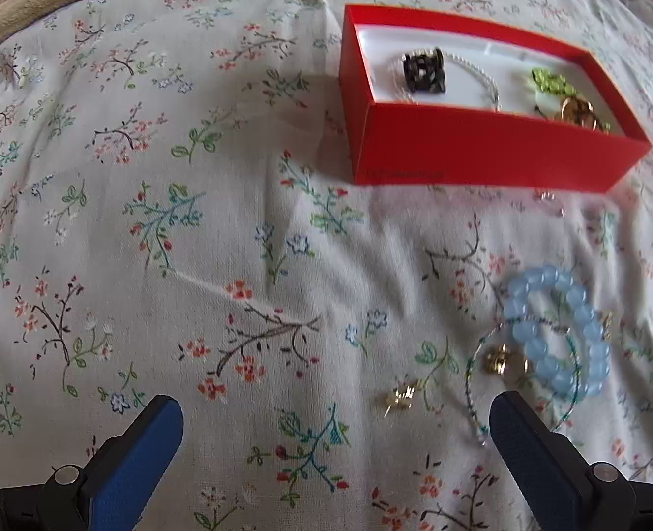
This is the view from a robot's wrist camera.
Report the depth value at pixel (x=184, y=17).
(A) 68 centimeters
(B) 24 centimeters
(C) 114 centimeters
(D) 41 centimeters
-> B
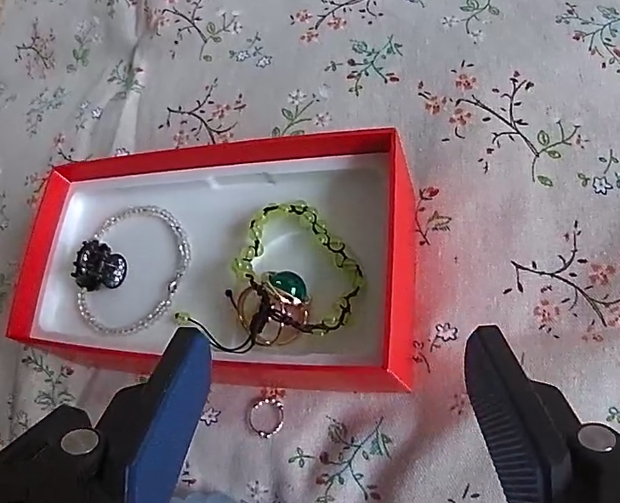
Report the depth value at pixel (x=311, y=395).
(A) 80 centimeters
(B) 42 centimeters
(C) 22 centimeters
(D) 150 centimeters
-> C
